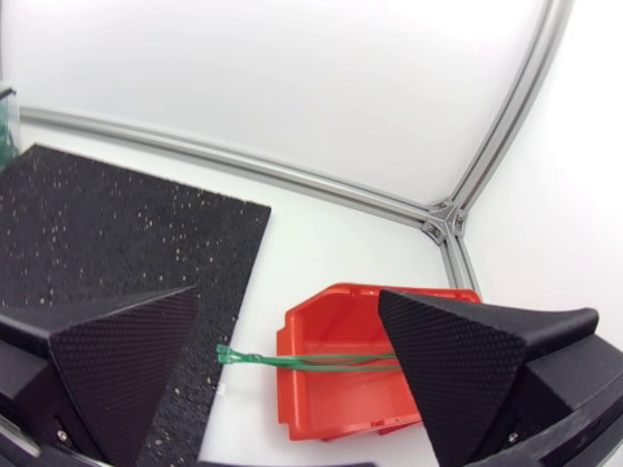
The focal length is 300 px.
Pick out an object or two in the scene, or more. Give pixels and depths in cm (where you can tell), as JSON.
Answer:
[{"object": "open-fronted red plastic box", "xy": [323, 418], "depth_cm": 29.1}, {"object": "thin green plastic cable tie", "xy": [304, 359]}]

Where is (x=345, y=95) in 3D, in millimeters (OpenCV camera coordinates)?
(64, -245, 484)

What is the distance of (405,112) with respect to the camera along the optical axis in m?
0.491

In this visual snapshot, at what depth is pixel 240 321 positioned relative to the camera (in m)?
0.356

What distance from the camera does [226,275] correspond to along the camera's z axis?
0.384 m

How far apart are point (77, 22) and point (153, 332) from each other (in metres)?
0.741

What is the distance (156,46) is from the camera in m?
0.428

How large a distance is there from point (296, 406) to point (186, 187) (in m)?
0.400

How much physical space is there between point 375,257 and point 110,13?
723mm

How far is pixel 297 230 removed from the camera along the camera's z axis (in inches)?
19.76

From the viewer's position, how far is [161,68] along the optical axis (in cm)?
46.1

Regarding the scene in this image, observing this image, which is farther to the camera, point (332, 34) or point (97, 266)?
point (332, 34)

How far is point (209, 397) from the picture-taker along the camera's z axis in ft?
0.871

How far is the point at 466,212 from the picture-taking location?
559mm

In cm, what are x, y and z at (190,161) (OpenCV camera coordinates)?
(-24.6, -14.6, 55.2)

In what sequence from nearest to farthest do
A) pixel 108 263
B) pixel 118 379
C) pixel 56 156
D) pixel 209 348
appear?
pixel 118 379, pixel 209 348, pixel 108 263, pixel 56 156

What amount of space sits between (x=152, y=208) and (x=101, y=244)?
0.351 feet
